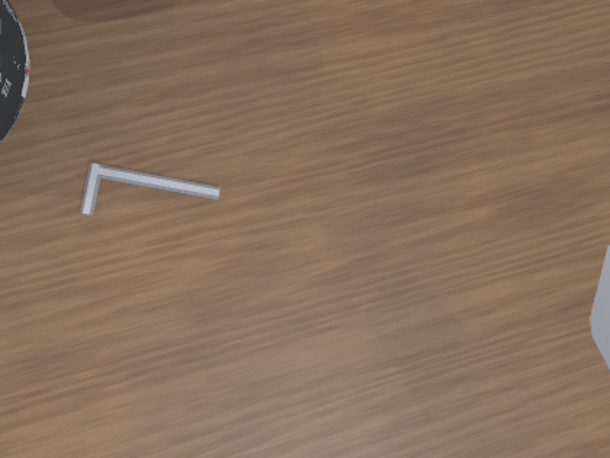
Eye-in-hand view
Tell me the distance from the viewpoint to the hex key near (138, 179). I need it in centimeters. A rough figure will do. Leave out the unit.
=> 23
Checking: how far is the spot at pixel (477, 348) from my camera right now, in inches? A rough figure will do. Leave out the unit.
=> 10
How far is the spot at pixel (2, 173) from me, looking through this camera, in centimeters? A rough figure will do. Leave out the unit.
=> 23
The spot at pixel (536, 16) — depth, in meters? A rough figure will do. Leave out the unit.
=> 0.26
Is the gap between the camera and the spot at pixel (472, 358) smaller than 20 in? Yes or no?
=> Yes
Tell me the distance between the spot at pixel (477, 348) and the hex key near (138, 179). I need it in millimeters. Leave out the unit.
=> 126
